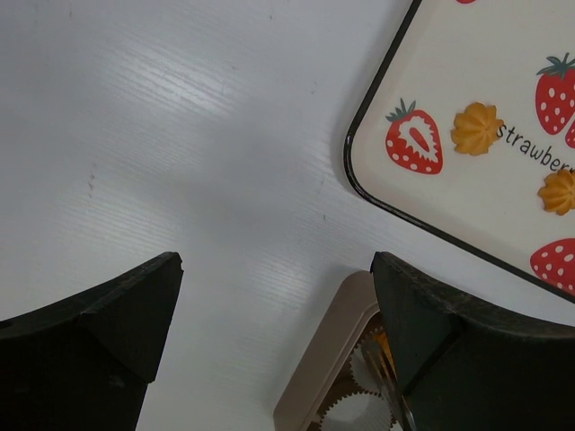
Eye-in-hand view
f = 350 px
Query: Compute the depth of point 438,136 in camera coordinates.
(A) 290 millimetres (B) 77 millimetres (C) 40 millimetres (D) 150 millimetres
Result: A
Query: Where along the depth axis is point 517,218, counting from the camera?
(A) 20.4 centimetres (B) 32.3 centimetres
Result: B
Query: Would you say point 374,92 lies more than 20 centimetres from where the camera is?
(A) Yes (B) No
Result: A
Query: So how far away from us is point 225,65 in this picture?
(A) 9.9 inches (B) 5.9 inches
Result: A
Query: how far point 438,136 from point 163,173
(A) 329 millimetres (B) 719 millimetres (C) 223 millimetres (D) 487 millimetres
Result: C
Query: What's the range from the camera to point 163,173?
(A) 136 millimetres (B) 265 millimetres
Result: B
